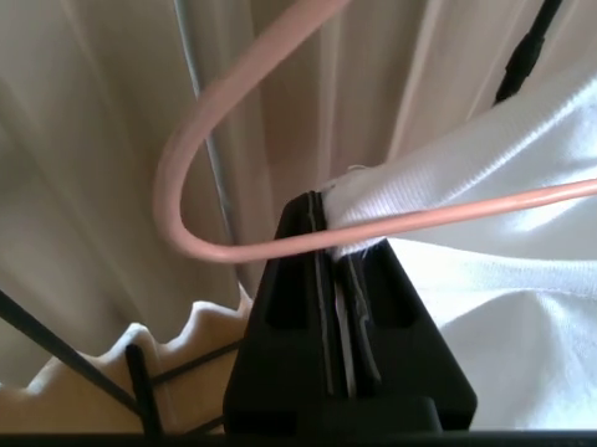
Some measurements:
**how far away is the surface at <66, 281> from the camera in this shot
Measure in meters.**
0.829 m.

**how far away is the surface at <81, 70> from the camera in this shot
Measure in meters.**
0.564 m.

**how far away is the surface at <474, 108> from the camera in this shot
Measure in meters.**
0.916 m.

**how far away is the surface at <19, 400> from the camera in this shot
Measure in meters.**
1.062 m.

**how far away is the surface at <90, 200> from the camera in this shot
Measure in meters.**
0.695 m.

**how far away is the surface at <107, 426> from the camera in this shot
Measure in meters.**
1.016 m.

